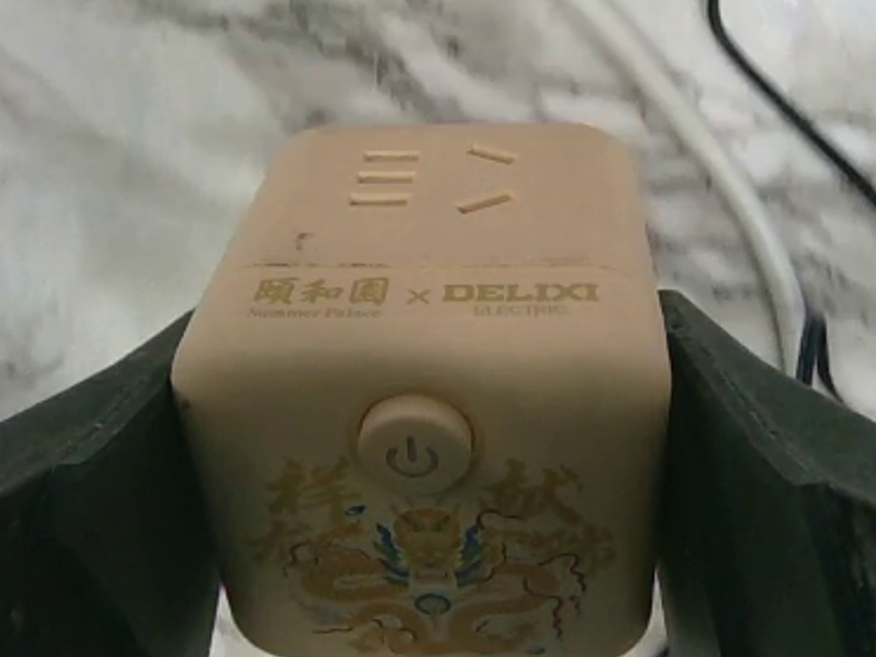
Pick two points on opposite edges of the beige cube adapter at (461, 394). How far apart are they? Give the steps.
Physical span ~ 5.4 cm
Edge pixels: (177, 394), (667, 394)
Span in the image = 667 - 177 = 490 px
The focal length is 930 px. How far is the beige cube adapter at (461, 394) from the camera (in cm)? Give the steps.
Depth = focal length * physical span / span in the image = 930 * 5.4 / 490 = 10.2 cm
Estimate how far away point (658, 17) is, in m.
0.207
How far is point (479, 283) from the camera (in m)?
0.110
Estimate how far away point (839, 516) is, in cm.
6.4
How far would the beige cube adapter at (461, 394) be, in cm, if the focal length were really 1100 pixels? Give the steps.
Depth = focal length * physical span / span in the image = 1100 * 5.4 / 490 = 12.1 cm
